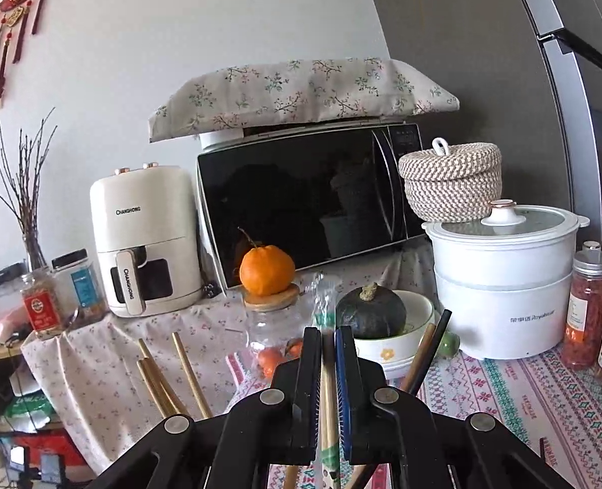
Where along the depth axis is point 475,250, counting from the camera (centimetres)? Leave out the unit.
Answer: 31.3
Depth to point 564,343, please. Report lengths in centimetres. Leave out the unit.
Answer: 27.5
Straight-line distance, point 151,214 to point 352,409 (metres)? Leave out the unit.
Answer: 0.562
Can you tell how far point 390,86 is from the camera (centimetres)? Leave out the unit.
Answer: 53.0
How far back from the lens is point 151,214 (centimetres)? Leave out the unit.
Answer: 53.6
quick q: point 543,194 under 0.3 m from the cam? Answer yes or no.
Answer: No.
